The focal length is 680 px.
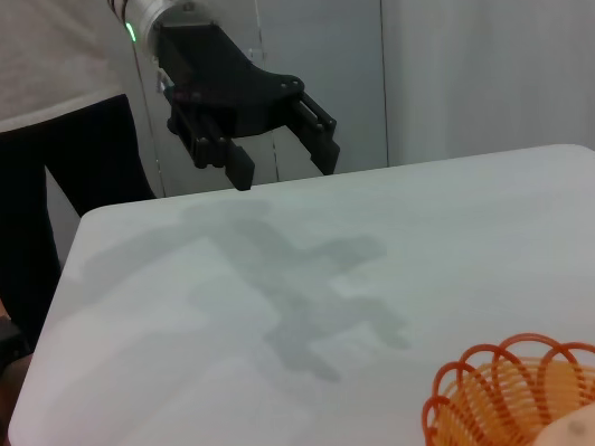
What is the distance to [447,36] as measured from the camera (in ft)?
4.46

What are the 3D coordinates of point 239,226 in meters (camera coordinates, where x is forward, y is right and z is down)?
(0.698, -0.059, 0.003)

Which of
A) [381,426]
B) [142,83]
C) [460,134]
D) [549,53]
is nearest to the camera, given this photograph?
[381,426]

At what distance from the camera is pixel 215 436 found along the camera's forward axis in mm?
410

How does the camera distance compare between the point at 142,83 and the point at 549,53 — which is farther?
the point at 142,83

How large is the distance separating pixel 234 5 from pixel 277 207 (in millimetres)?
1233

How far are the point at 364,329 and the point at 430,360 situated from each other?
0.06 metres

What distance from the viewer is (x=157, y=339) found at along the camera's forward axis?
1.684 ft

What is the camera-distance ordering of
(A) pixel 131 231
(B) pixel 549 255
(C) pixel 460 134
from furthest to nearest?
(C) pixel 460 134 > (A) pixel 131 231 > (B) pixel 549 255

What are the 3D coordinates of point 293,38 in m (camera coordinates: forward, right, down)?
(1.851, -0.010, -0.500)

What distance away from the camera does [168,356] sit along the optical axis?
0.49 m

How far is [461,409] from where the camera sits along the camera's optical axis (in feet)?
1.15

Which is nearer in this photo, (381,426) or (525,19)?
(381,426)

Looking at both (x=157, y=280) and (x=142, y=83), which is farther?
(x=142, y=83)

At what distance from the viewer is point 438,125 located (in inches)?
59.07

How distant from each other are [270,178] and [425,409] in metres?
1.61

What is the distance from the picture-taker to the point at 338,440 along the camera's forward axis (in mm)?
399

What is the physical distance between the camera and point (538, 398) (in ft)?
1.20

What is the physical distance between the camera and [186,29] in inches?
16.15

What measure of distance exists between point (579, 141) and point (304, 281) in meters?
0.56

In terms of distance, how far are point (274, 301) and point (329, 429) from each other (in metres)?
0.16

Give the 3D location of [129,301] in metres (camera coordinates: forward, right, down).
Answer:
(0.570, -0.140, 0.065)

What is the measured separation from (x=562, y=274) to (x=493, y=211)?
0.14 m
